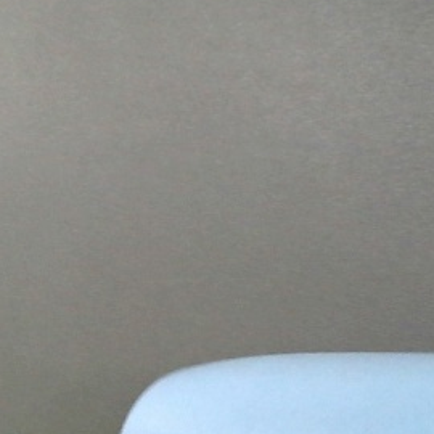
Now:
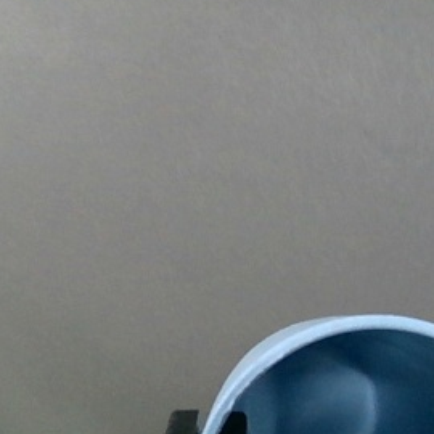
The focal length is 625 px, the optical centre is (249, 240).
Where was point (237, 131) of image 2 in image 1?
[134, 96]
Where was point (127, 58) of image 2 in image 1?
[21, 37]
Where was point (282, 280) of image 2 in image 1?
[191, 253]
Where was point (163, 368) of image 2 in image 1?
[77, 370]
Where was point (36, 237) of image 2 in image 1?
out of view
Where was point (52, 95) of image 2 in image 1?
out of view
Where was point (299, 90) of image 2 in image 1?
[194, 41]
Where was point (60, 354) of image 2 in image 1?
out of view
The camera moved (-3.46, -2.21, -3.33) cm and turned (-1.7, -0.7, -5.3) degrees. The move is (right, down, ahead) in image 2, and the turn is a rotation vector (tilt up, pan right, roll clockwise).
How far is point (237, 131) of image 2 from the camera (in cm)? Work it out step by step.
Same point in image 1: (134, 96)
Lens distortion: small
With the camera's turn undone = (134, 96) rotated by (1.7, 0.7, 5.3) degrees = (156, 67)
Shift in x = 156 - 237 = -81 px
Pixels from centre = 156 - 249 = -93 px
Depth = (focal length * move right - pixels from centre * move ahead) / shift = (625 * (-3.46) - (-93) * (-3.33)) / (-81) = (-2162.5 - 309.69) / (-81) = -2472.19 / (-81) = 30.5 cm
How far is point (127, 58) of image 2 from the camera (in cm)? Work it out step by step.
Same point in image 1: (21, 37)
Lens distortion: small
With the camera's turn undone = (21, 37) rotated by (1.7, 0.7, 5.3) degrees = (48, -3)
Shift in x = 48 - 127 = -79 px
Pixels from centre = 48 - 249 = -201 px
Depth = (focal length * move right - pixels from centre * move ahead) / shift = (625 * (-3.46) - (-201) * (-3.33)) / (-79) = (-2162.5 - 669.33) / (-79) = -2831.83 / (-79) = 35.8 cm
